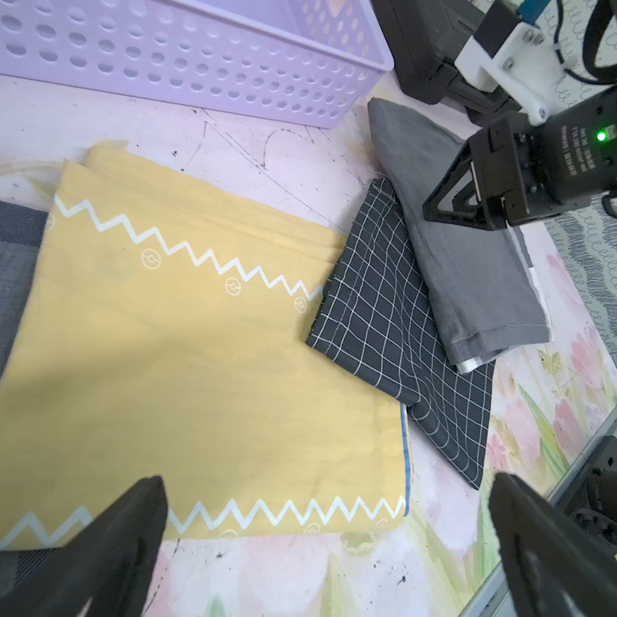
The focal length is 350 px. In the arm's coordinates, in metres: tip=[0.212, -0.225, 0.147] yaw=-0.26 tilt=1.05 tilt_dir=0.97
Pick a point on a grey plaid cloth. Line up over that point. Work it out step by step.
Grey plaid cloth: pixel (373, 330)
Going straight down, the gripper lands at: (219, 497)
Offset right in the picture ≈ 0.100 m
Offset up in the picture ≈ 0.106 m
Picture right, in the arm's axes = (cos(yaw), sin(yaw)) = (cos(-0.26), sin(-0.26)) = (0.966, -0.257)
Picture up, in the arm's axes = (-sin(yaw), cos(yaw)) = (0.257, 0.966)
Move = offset right · picture right + offset up · picture up = 0.100 · (0.966, -0.257) + 0.106 · (0.257, 0.966) = (0.124, 0.077) m
New position = tip + move = (0.212, -0.225) + (0.124, 0.077) = (0.336, -0.148) m
Length of the move = √(0.124² + 0.077²) = 0.146 m
Lined up already (within 0.02 m)? 0.146 ≥ 0.02, so no
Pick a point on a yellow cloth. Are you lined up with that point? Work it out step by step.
Yellow cloth: pixel (164, 371)
Going straight down, the gripper lands at: (219, 497)
Offset right in the picture ≈ -0.038 m
Offset up in the picture ≈ 0.057 m
Picture right, in the arm's axes = (cos(yaw), sin(yaw)) = (cos(-0.26), sin(-0.26)) = (0.966, -0.257)
Picture up, in the arm's axes = (-sin(yaw), cos(yaw)) = (0.257, 0.966)
Move = offset right · picture right + offset up · picture up = -0.038 · (0.966, -0.257) + 0.057 · (0.257, 0.966) = (-0.022, 0.065) m
New position = tip + move = (0.212, -0.225) + (-0.022, 0.065) = (0.190, -0.160) m
Length of the move = √((-0.022)² + 0.065²) = 0.069 m
Lined up (within 0.02 m)? 0.069 ≥ 0.02, so no
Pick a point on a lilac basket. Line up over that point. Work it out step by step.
Lilac basket: pixel (267, 58)
Going straight down, the gripper lands at: (219, 497)
Offset right in the picture ≈ -0.019 m, after correcting for the viewing angle (in raw pixels, the point is right of the landing spot)
Offset up in the picture ≈ 0.268 m
Picture right, in the arm's axes = (cos(yaw), sin(yaw)) = (cos(-0.26), sin(-0.26)) = (0.966, -0.257)
Picture up, in the arm's axes = (-sin(yaw), cos(yaw)) = (0.257, 0.966)
Move = offset right · picture right + offset up · picture up = -0.019 · (0.966, -0.257) + 0.268 · (0.257, 0.966) = (0.051, 0.264) m
New position = tip + move = (0.212, -0.225) + (0.051, 0.264) = (0.263, 0.039) m
Length of the move = √(0.051² + 0.264²) = 0.269 m
Lined up already (within 0.02 m)? 0.269 ≥ 0.02, so no
